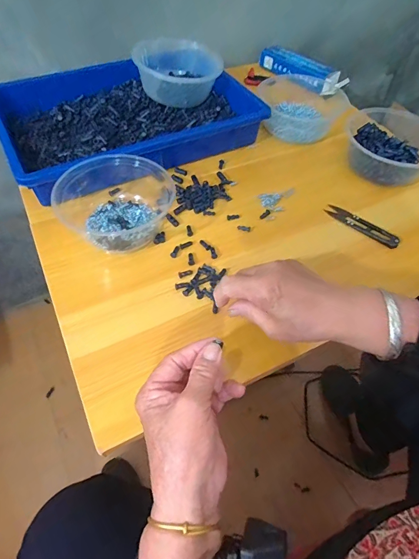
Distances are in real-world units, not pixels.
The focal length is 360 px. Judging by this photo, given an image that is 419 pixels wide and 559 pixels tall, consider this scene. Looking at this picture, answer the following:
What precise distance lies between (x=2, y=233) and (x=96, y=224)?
474mm

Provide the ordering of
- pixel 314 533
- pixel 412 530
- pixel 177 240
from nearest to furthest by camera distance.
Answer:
pixel 412 530 → pixel 177 240 → pixel 314 533

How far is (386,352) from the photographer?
287 millimetres

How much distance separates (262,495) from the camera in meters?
0.734

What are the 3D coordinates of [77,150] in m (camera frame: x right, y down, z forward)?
(-0.190, -0.185, 0.514)

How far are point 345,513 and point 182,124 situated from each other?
786 millimetres

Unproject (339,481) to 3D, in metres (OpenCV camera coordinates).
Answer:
(0.266, 0.414, 0.734)

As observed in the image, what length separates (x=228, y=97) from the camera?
1.980 ft

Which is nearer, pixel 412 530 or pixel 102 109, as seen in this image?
pixel 412 530

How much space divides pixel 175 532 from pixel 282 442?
2.063 ft

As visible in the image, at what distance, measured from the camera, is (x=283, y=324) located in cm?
30.9

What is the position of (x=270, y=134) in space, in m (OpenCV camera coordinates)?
(0.101, -0.240, 0.593)

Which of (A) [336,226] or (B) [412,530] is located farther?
(A) [336,226]

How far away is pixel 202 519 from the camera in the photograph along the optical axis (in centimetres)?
23.5

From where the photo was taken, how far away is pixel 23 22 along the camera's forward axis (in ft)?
1.820

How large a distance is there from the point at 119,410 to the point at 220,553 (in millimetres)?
141

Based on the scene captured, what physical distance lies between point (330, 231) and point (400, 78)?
2.190 feet

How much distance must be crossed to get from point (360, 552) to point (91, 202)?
0.467 metres

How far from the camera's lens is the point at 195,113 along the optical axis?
23.52 inches

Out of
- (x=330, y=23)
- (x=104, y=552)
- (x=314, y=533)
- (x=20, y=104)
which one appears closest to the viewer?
(x=104, y=552)

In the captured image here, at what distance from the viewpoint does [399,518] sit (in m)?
0.283

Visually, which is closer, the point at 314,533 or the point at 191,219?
the point at 191,219

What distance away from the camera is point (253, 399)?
2.734 ft
